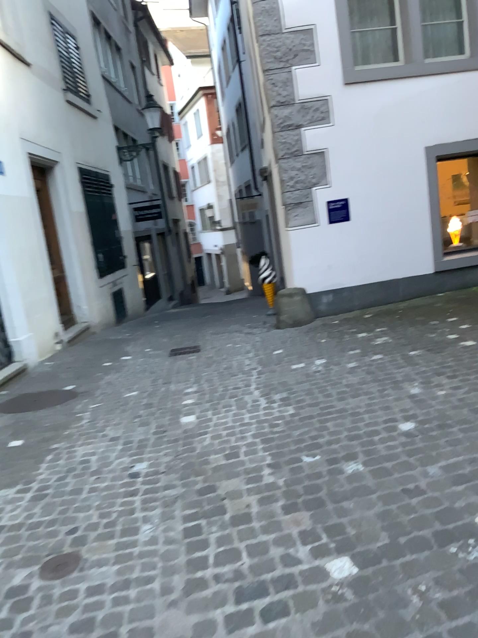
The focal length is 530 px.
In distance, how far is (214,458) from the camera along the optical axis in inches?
117

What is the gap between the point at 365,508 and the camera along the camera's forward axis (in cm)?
219

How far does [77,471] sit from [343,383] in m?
1.92

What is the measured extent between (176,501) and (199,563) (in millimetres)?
539

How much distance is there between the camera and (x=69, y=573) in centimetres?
210

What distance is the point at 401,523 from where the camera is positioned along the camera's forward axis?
2043 millimetres

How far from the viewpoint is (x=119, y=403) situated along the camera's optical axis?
437 cm

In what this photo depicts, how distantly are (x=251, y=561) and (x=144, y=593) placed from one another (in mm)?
405

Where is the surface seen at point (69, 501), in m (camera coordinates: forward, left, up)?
(2.72, 0.86, -0.97)

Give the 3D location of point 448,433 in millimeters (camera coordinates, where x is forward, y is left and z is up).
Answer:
(2684, -1065, -615)

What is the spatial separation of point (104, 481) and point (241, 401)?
130cm

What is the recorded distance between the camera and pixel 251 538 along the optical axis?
2.14 meters

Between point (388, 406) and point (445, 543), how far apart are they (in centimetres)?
140

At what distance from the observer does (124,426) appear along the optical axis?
12.4 ft

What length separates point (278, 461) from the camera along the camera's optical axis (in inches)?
110

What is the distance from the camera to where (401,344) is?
4633 mm

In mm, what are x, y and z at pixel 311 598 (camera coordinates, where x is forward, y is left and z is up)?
(1742, -241, -940)
